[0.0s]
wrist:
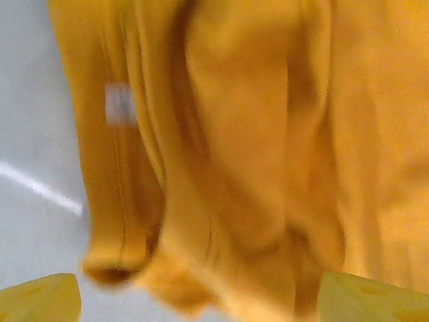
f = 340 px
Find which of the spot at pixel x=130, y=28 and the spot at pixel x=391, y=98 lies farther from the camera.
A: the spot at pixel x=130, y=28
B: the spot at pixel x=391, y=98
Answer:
B
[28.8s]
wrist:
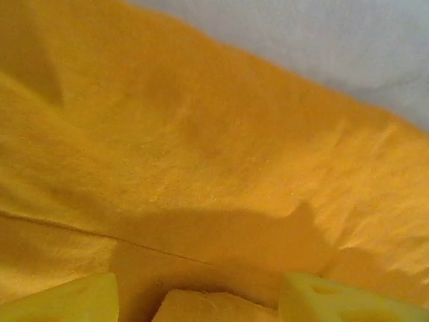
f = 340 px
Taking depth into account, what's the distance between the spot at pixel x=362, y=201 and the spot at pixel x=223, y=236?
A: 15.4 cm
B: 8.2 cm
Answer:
B
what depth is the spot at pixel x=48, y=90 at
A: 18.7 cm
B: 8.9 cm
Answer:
B
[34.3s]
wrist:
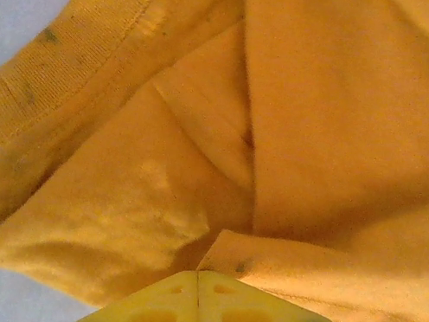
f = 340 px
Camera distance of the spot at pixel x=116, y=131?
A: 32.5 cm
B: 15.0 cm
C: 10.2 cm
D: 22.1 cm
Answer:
C
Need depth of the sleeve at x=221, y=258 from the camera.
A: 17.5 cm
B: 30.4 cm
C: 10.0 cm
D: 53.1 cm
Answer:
C
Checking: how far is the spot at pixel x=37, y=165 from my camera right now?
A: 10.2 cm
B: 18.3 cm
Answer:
A
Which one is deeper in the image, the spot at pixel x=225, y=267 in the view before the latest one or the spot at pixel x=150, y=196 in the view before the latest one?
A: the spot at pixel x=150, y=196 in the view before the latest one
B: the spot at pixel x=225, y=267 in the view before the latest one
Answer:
B
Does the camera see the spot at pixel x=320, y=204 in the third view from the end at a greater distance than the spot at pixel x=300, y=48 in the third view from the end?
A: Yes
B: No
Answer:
A
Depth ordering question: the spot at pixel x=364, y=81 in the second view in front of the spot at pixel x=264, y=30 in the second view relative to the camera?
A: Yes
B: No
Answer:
B
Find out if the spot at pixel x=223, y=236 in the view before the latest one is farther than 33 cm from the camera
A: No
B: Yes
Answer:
A
